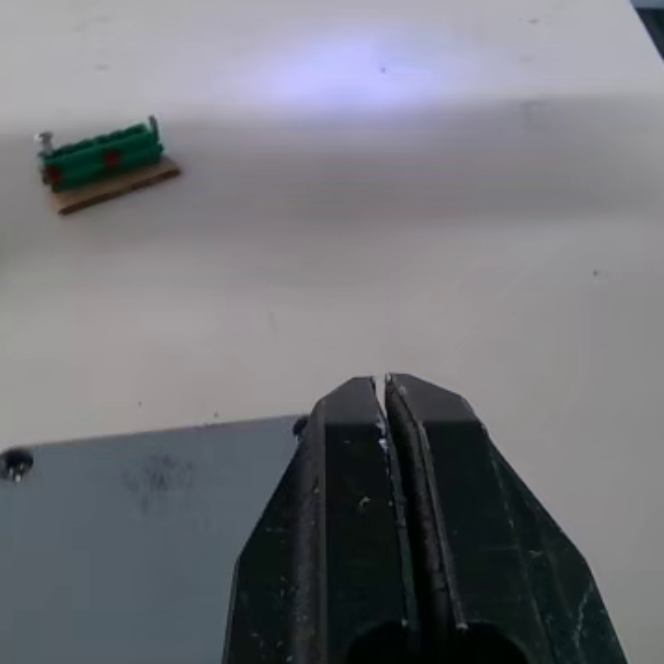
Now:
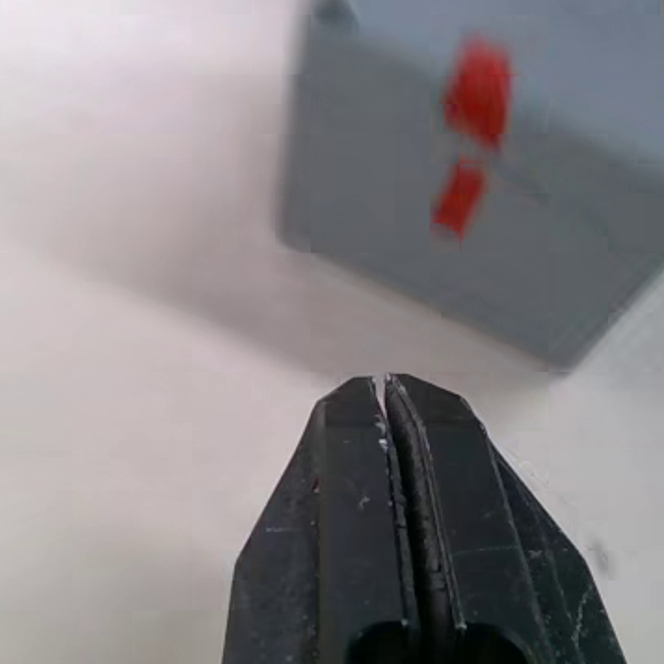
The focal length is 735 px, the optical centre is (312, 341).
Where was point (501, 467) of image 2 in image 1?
on the gripper
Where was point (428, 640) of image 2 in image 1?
on the gripper
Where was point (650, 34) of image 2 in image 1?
hidden
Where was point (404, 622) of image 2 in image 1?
on the gripper
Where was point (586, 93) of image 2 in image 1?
hidden
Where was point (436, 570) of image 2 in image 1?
on the gripper
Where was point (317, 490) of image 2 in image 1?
on the gripper
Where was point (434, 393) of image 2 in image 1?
on the gripper
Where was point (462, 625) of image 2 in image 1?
on the gripper
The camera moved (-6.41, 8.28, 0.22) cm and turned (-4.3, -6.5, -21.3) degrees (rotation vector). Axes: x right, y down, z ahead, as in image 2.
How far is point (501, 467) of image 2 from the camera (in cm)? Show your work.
Match in image 1: it moves with the camera, so can't triangulate
Estimated depth ≈ 7.2 cm
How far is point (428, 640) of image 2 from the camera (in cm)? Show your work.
Match in image 1: it moves with the camera, so can't triangulate
Estimated depth ≈ 6.0 cm
